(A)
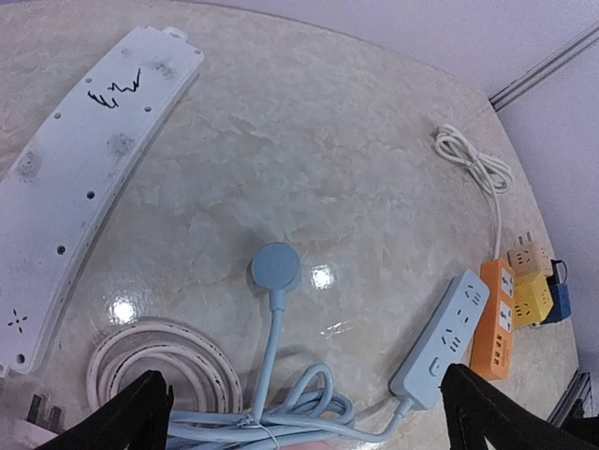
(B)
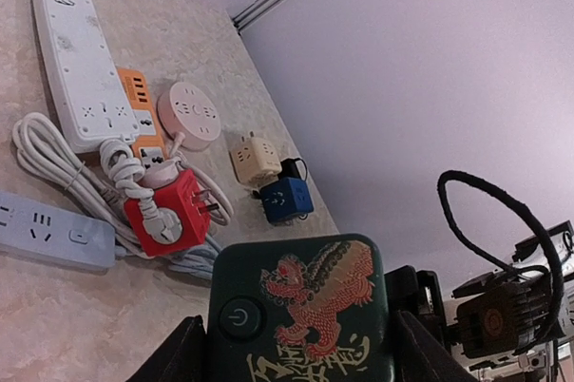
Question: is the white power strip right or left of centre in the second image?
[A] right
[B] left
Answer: B

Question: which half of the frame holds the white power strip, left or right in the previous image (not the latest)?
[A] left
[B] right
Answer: B

